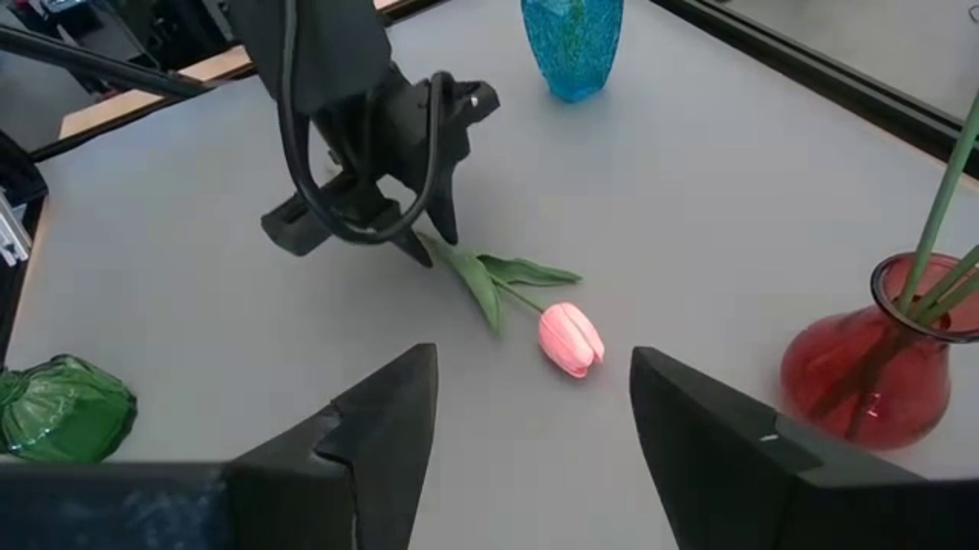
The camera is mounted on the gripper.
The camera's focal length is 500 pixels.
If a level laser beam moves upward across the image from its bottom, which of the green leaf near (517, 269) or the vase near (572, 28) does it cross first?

the green leaf

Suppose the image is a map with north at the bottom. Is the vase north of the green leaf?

no

